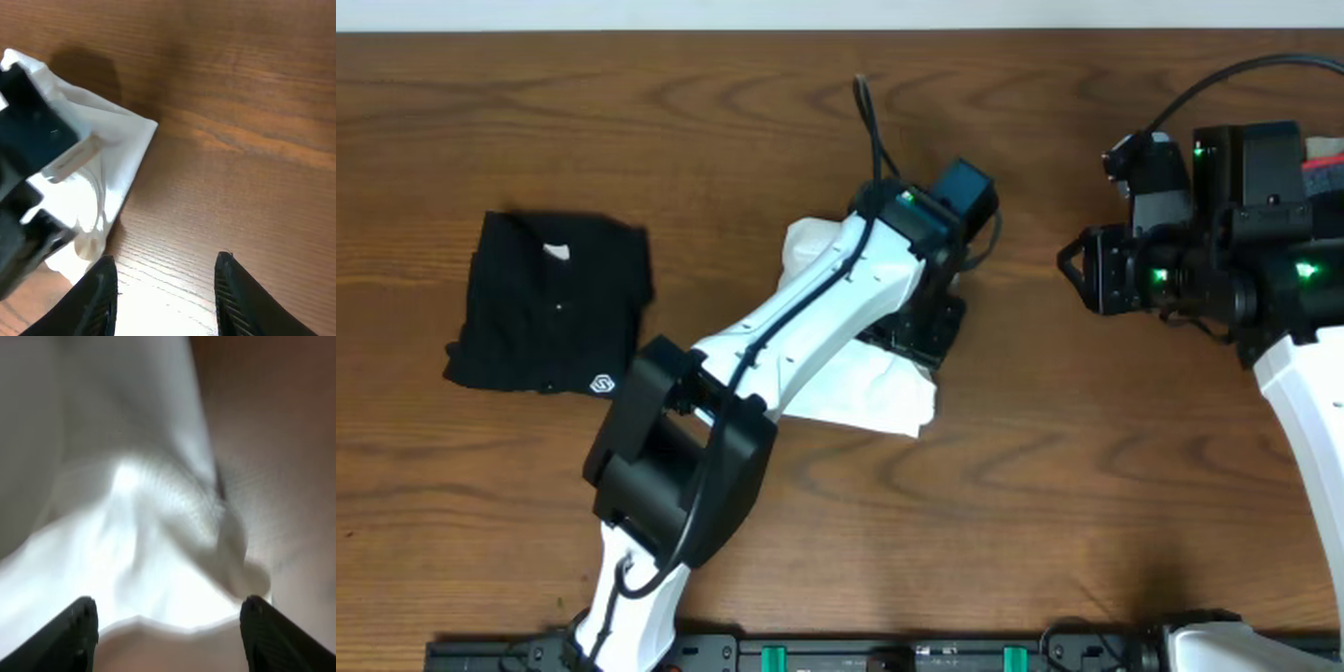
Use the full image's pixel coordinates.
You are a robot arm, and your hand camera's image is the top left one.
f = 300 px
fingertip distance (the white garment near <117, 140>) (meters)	0.266
